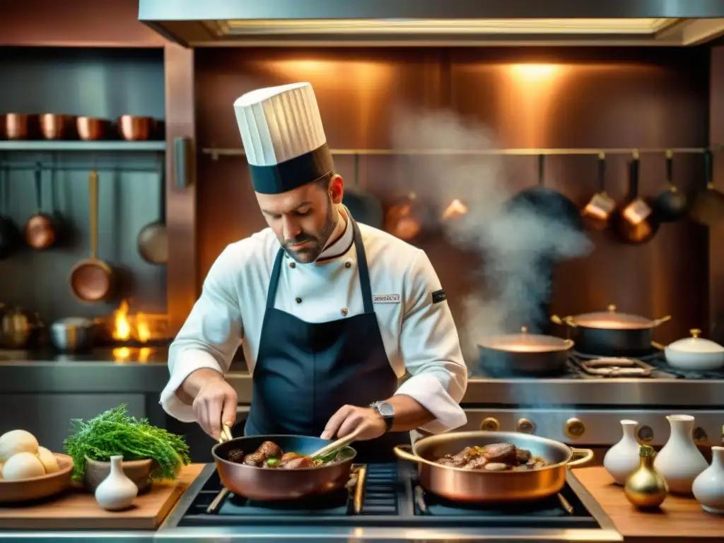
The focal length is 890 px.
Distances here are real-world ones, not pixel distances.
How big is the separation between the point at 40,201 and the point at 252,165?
2.21m

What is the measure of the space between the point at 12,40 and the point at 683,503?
319cm

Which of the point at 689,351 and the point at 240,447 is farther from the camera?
the point at 689,351

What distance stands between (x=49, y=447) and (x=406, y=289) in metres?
1.91

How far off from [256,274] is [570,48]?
2.20 m

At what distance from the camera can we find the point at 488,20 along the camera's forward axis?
2.93m

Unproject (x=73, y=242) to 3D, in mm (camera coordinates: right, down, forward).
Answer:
(-1339, -133, 4141)

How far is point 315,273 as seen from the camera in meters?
2.52

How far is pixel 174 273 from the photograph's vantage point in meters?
3.84

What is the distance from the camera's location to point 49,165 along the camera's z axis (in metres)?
4.13

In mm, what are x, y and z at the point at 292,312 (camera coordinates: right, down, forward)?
(-198, 118, 2541)

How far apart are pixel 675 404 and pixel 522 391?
59cm

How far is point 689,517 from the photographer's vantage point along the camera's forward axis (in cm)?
187

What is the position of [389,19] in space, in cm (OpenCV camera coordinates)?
(9, -82, 289)

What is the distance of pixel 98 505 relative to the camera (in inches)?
74.8

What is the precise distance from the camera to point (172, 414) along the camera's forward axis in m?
2.44

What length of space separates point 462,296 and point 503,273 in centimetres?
22

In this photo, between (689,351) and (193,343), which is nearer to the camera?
(193,343)

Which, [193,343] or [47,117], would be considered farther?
[47,117]

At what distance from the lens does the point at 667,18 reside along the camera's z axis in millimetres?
2799

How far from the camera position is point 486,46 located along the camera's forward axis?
3.84 meters

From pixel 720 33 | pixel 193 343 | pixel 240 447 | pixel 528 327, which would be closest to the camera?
pixel 240 447

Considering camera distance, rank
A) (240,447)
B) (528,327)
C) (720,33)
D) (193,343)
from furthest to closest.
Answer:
(528,327)
(720,33)
(193,343)
(240,447)
